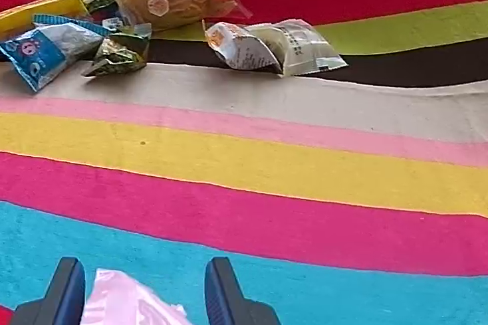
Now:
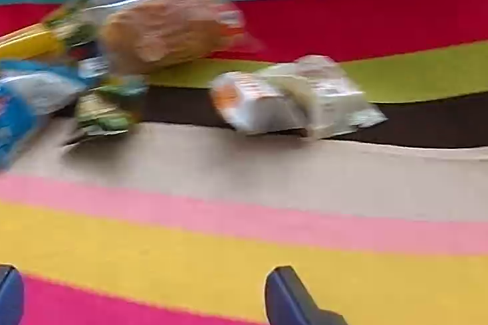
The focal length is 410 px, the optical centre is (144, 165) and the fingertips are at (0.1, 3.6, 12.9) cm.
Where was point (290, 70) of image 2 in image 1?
[270, 26]
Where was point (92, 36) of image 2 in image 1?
[111, 1]
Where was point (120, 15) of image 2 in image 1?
out of view
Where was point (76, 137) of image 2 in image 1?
[96, 69]
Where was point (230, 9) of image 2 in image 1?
out of view
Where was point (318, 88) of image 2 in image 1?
[291, 36]
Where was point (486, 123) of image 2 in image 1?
[437, 69]
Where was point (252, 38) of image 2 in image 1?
[243, 7]
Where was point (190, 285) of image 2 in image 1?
[180, 163]
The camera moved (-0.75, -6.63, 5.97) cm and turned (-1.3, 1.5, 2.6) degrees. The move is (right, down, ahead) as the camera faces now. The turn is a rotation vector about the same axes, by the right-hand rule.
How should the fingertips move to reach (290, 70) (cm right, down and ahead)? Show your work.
Same point in image 1: (270, 26)
Lens distortion: too large to triangulate
Depth ≈ 27.1 cm
Right of the camera ≈ 10.3 cm
Down from the camera ≈ -6.7 cm
From the fingertips = (right, down, depth) − fingertips = (10.3, -6.7, 27.1) − (0.1, 3.6, 12.9) = (10.2, -10.3, 14.2) cm
If I closed now, would that point be between the fingertips? no
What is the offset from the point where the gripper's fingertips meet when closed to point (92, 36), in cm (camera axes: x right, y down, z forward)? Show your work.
Same point in image 1: (111, 1)
Lens distortion: too large to triangulate
Depth ≈ 32.9 cm
Right of the camera ≈ -4.3 cm
Down from the camera ≈ -10.8 cm
From the fingertips = (right, down, depth) − fingertips = (-4.3, -10.8, 32.9) − (0.1, 3.6, 12.9) = (-4.4, -14.4, 20.0) cm
If I closed now, would that point be between the fingertips? no
